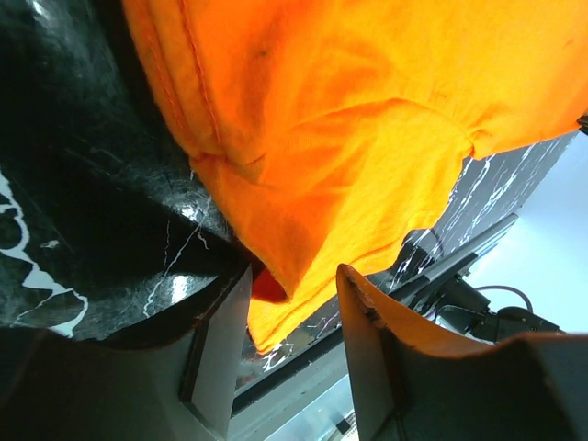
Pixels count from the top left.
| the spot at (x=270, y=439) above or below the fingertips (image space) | below |
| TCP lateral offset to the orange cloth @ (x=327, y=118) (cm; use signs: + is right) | +1.2 |
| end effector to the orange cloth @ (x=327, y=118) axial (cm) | 1.8 |
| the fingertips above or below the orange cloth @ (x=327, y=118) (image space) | below |
